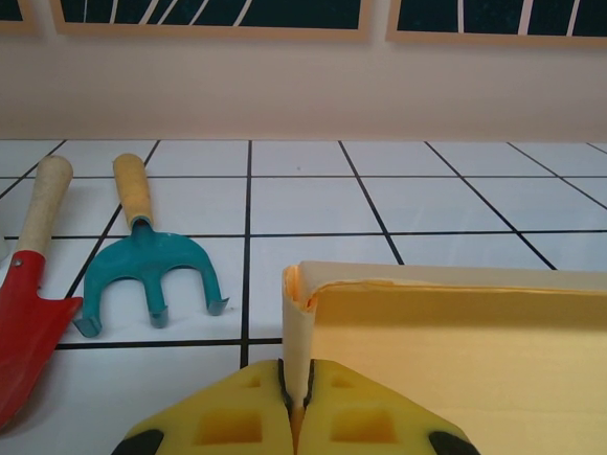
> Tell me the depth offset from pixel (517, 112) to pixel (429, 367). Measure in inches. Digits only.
-15.6
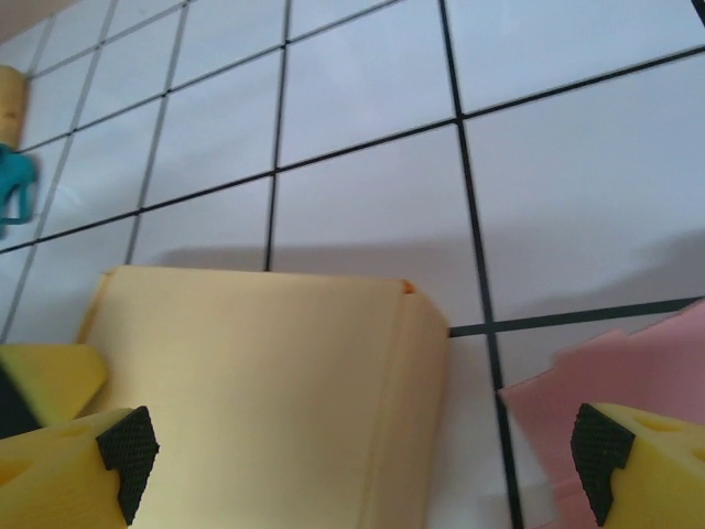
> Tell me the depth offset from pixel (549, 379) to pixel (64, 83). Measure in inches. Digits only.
9.6
